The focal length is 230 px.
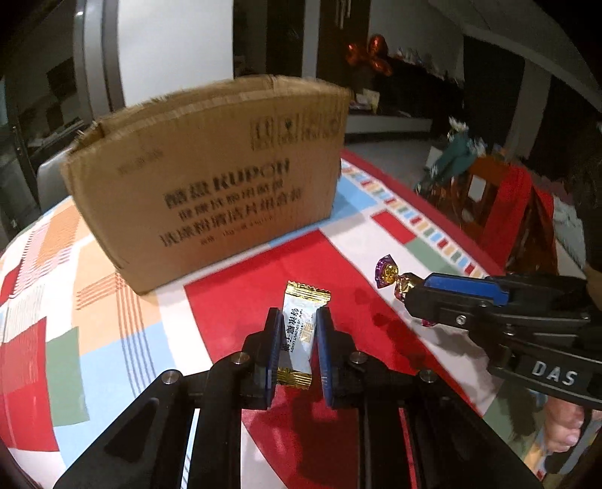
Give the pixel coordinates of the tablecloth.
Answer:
(113, 376)

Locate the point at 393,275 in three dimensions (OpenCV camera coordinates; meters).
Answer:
(0.061, 0.013, 0.140)

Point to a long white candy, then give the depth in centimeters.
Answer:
(299, 335), 11.9 centimeters

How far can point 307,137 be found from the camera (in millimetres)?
174

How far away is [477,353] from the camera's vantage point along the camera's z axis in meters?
0.162

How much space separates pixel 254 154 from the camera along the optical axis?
161 mm

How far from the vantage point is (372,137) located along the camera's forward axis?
2.392 metres

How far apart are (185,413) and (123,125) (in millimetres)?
287

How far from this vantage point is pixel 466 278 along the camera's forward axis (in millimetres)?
117

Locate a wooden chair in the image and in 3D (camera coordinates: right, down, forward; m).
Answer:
(488,168), at (0.454, -0.209, 0.381)

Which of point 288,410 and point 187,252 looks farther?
point 187,252

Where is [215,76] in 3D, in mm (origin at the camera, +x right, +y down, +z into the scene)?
(-443, -956, 894)

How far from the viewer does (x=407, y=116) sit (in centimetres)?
236.2

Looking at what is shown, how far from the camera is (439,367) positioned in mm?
158

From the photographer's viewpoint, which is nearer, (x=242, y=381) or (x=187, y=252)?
(x=242, y=381)

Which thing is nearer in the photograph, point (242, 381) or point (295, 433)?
point (242, 381)

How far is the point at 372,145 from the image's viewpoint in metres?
2.373

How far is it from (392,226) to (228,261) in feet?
0.662

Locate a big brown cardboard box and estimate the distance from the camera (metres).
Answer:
(211, 181), 0.157 metres

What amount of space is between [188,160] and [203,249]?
0.292 ft
